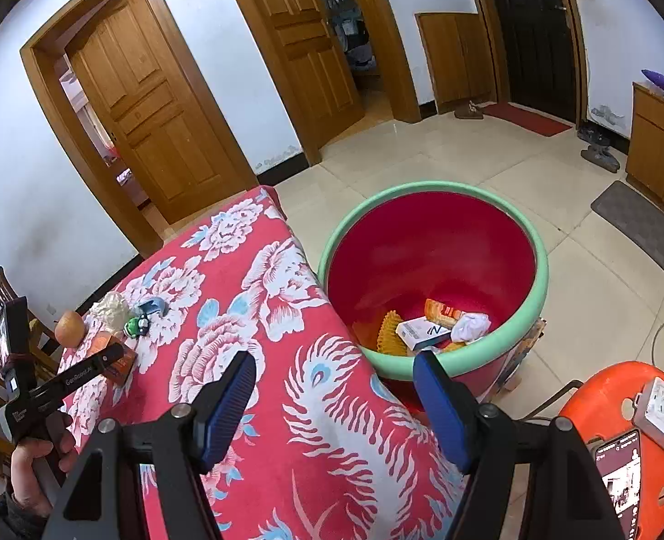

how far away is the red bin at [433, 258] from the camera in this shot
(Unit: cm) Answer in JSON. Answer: {"estimate_cm": 40}
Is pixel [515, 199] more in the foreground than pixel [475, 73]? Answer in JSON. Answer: {"estimate": true}
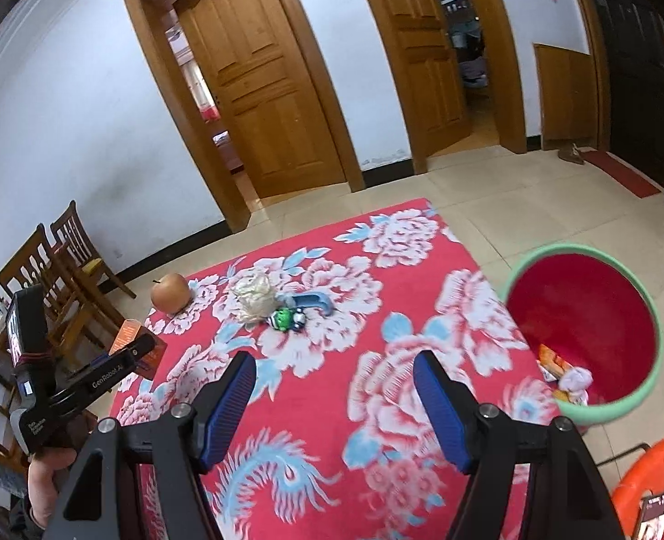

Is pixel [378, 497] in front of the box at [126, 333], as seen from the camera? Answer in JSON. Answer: {"estimate": true}
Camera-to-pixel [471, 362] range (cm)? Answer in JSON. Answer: {"estimate_cm": 22}
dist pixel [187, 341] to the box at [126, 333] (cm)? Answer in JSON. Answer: {"estimate_cm": 14}
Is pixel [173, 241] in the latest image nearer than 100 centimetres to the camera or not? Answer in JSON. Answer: {"estimate": false}
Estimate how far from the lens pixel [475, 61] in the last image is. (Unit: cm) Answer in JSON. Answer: {"estimate_cm": 267}
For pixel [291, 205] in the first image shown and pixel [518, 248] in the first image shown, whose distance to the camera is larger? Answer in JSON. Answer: {"estimate": "pixel [291, 205] in the first image shown"}
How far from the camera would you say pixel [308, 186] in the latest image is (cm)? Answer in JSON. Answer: {"estimate_cm": 209}
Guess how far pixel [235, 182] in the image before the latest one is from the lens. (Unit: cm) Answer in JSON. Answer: {"estimate_cm": 187}
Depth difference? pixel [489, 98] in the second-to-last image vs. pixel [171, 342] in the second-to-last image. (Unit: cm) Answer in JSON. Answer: {"estimate_cm": 165}
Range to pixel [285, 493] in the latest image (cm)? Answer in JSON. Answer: {"estimate_cm": 18}
